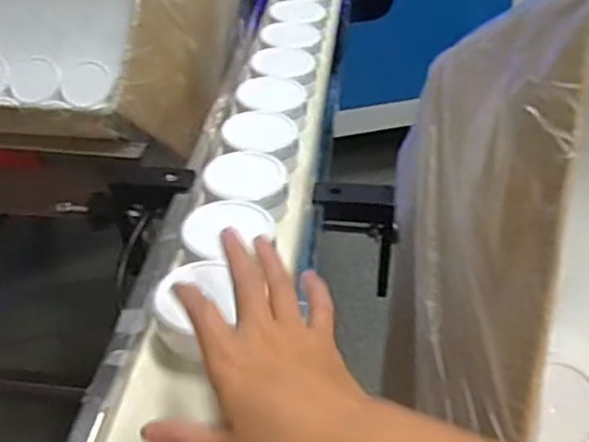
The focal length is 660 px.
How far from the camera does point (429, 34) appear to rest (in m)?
1.465

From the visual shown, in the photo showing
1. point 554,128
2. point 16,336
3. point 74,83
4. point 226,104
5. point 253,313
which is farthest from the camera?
point 16,336

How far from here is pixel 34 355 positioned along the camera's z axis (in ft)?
4.567

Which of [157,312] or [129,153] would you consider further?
[129,153]

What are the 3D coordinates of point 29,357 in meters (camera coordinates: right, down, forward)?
(-0.550, 0.284, 1.383)

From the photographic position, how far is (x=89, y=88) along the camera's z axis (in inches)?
38.36

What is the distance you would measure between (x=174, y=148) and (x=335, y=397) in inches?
22.78

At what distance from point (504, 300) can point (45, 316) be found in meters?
1.257

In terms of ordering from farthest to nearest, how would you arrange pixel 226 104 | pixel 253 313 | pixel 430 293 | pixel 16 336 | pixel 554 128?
pixel 16 336 → pixel 226 104 → pixel 430 293 → pixel 253 313 → pixel 554 128

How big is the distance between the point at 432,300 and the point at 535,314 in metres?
0.108

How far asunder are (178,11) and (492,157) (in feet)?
1.924

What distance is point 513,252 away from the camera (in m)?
0.359

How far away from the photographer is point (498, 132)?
1.226 ft

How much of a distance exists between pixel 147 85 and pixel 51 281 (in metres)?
0.781

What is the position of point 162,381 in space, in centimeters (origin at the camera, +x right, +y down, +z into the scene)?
(-9.3, 11.4, 46.7)

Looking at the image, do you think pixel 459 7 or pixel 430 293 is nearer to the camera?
pixel 430 293

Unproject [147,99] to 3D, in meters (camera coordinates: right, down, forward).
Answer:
(-0.176, -0.145, 0.816)

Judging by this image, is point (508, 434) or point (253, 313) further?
point (253, 313)

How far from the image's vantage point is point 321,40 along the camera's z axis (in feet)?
2.790

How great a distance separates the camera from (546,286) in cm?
33.5

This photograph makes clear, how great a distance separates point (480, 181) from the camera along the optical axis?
0.391 meters

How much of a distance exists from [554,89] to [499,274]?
0.343 ft

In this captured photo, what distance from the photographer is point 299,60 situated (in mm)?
789
